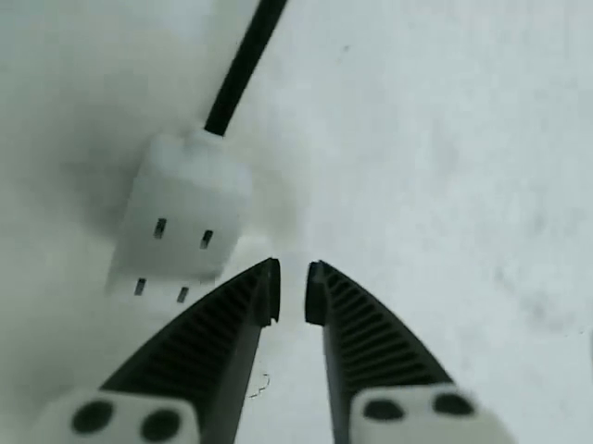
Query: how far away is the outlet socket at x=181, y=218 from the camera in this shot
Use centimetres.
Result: 12.6
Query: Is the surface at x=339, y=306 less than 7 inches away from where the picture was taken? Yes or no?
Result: yes
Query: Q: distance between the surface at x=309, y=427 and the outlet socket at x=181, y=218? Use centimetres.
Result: 13.3
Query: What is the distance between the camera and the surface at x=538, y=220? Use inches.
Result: 5.3
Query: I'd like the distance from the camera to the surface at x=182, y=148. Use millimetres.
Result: 122
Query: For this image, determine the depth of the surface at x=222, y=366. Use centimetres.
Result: 8.9
